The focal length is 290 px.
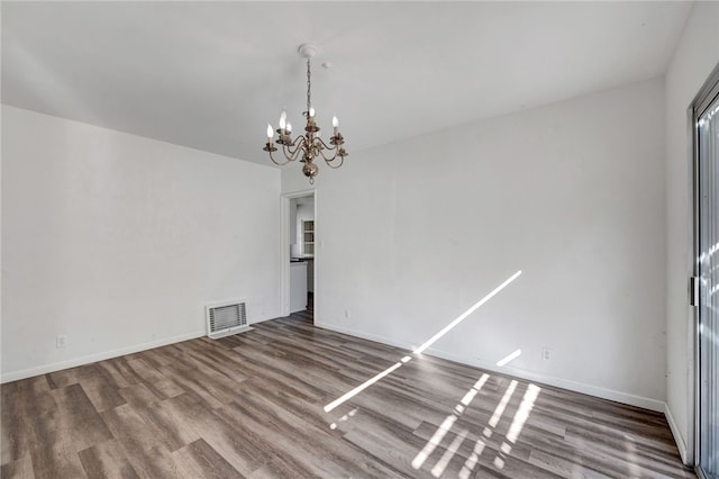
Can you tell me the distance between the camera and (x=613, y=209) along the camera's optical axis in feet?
8.09

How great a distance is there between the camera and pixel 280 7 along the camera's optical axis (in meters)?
1.65

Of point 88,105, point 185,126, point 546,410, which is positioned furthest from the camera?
point 185,126

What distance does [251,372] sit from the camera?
3.05m

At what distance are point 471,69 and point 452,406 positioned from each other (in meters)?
2.72

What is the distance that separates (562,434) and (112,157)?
5.22m

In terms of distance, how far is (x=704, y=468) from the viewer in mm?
1651

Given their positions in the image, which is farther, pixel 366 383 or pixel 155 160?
pixel 155 160

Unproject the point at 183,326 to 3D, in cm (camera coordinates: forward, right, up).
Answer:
(407, -247, -122)

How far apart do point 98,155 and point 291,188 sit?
8.36ft

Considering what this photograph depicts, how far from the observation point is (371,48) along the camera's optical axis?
2.00 meters

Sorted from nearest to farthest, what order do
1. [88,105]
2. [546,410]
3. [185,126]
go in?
[546,410] → [88,105] → [185,126]

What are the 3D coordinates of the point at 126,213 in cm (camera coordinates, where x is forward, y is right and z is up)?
(360, -290, 33)

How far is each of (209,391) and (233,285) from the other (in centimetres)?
219

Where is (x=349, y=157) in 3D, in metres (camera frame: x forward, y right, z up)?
(4.34, -0.14, 1.22)

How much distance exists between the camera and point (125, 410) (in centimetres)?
236

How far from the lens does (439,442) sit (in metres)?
2.00

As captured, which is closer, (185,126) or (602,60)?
(602,60)

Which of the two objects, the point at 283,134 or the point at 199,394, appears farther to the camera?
the point at 199,394

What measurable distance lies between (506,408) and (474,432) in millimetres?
472

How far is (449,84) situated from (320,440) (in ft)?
9.62

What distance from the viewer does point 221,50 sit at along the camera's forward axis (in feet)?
6.61

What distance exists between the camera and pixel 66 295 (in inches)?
125
